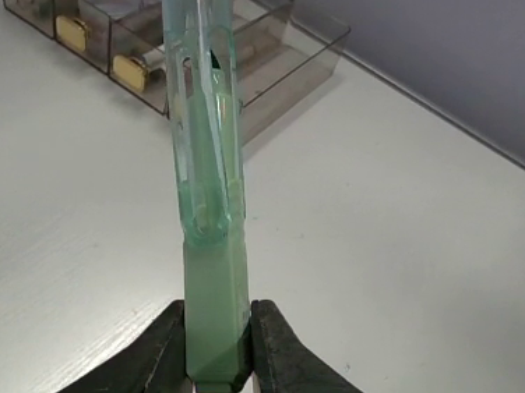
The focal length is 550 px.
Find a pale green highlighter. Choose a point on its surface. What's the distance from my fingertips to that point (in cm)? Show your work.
Where the fingertips would meet: at (222, 309), depth ≈ 14.9 cm
Pale green highlighter: at (201, 64), depth ≈ 12.7 cm
Forward = object depth − fingertip depth = 12.7 − 14.9 = -2.2 cm
Right of the fingertips ≈ -0.4 cm
Down from the fingertips ≈ -6.0 cm
Straight-line distance = √(forward² + right² + down²) = √((-2.2)² + (-0.4)² + (-6.0)²) = 6.4 cm
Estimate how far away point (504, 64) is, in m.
0.63
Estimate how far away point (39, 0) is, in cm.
55.4
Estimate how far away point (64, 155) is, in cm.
48.0
